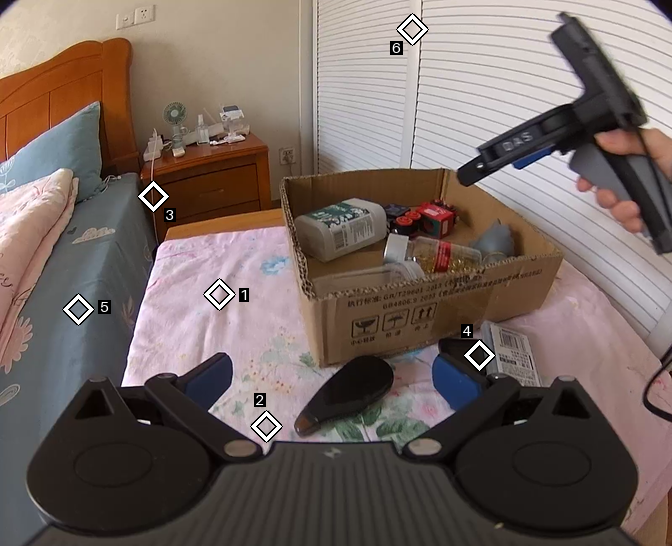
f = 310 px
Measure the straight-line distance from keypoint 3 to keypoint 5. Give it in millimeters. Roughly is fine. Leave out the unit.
651
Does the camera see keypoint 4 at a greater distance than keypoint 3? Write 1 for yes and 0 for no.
0
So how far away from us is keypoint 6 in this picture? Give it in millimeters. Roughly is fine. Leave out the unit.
596
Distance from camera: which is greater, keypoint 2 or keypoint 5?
keypoint 5
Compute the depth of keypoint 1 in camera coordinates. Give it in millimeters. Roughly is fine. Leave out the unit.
315
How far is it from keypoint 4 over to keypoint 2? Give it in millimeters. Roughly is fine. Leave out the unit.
180
